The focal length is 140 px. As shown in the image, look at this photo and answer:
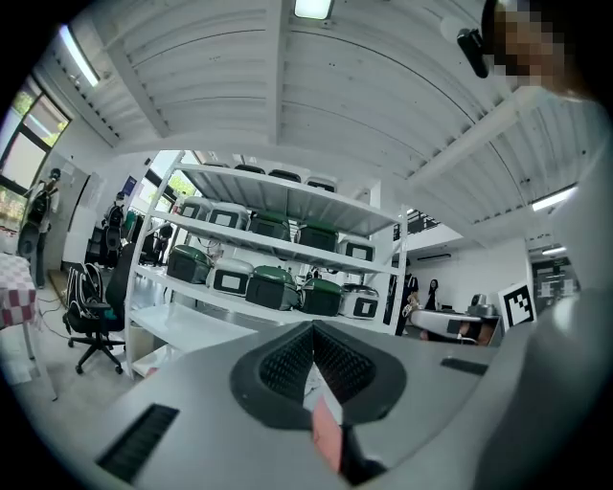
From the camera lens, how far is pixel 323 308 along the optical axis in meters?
0.934

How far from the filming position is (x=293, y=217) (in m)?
1.519

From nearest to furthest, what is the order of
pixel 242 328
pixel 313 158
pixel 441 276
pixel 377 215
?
1. pixel 377 215
2. pixel 242 328
3. pixel 313 158
4. pixel 441 276

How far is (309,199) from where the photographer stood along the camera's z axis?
1093mm

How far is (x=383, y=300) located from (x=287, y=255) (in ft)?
3.439

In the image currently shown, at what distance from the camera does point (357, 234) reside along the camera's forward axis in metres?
1.558

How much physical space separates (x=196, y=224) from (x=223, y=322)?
1.007 metres

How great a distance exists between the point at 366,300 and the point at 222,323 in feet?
4.303

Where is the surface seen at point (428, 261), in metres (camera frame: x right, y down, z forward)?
(3.735, 0.504, 3.722)

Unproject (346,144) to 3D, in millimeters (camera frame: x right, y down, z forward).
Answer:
(464, -1247, 1528)

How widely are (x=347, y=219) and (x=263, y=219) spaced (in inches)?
28.61

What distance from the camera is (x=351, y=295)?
1018mm

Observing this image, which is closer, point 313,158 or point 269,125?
point 269,125

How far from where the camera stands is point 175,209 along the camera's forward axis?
849 mm

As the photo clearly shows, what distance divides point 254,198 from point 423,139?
6.308 ft

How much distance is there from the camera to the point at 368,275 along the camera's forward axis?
1.455 metres

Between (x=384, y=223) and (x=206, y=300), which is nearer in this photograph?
(x=206, y=300)

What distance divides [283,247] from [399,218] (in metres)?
0.936

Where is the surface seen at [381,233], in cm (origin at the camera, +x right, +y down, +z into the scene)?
(79.1, -12.5, 145.9)

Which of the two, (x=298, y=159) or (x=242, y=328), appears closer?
(x=242, y=328)

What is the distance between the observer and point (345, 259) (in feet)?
2.928

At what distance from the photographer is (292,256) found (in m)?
1.349

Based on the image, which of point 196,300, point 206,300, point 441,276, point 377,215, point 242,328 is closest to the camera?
point 206,300
